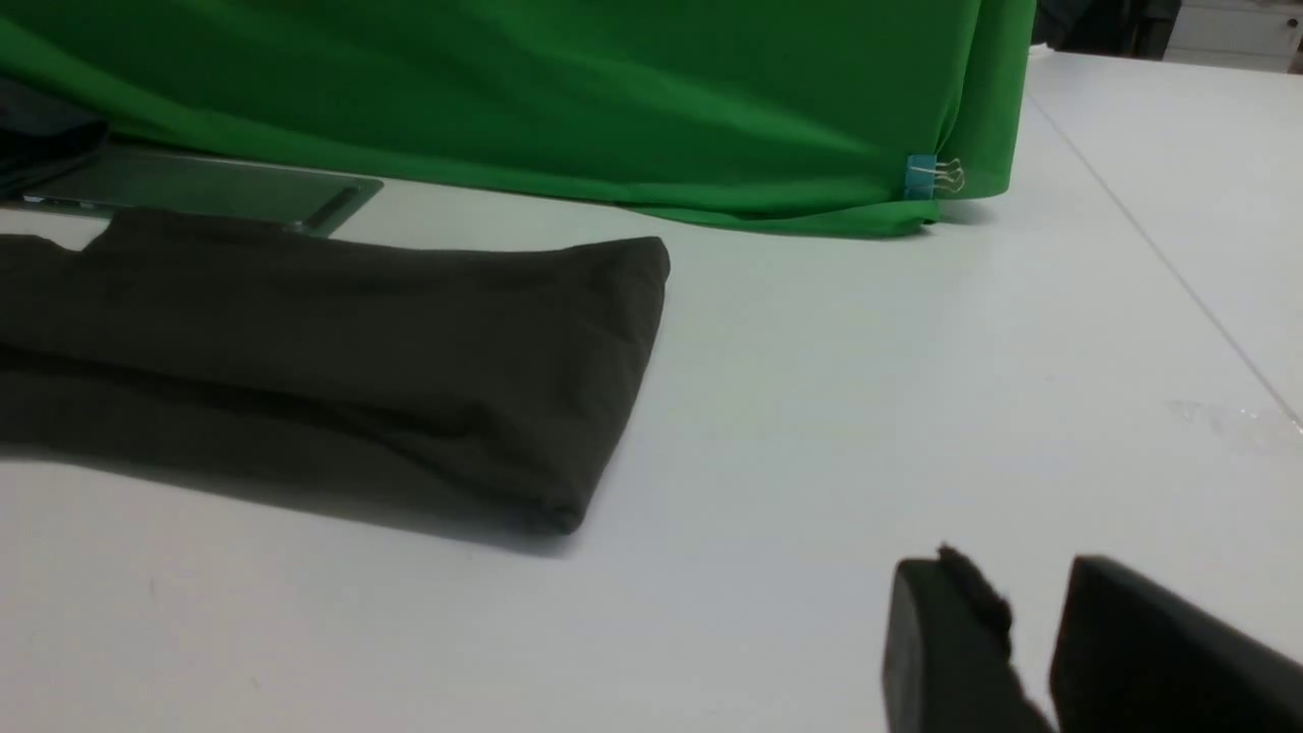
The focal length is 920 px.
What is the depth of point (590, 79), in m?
0.64
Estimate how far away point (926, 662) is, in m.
0.09
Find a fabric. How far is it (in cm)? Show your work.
Position in the image: (730, 113)
Edges: (109, 118), (1017, 118)
Size in the image = 1017 - 109 = 908 px
Physical size ~ 67.4 cm
Distance from the camera = focal length * physical size / size in the image = 920 * 67.4 / 908 = 68.3 cm
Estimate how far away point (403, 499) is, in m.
0.36
